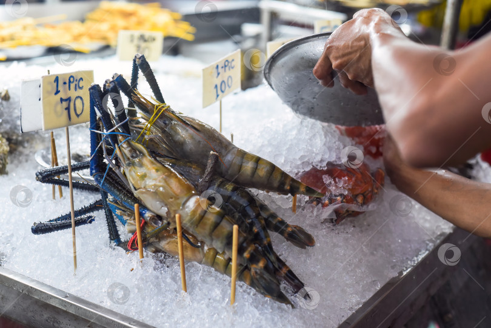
Need to know how long the stainless steel bowl seen at x=311, y=91 is before moving on. In cm, please. Round it. Digits only.
16
How wide does the white price card seen at x=65, y=99 measure in cm? Round it. Digits only.
6
What's the 3D distance the stainless steel bowl seen at x=311, y=91 to the wooden skewer seen at x=71, y=200 in cm? Round it. Digits only.
32
Distance of the stainless steel bowl seen at x=311, y=91 from the lens in cm? Round it. Digits only.
79
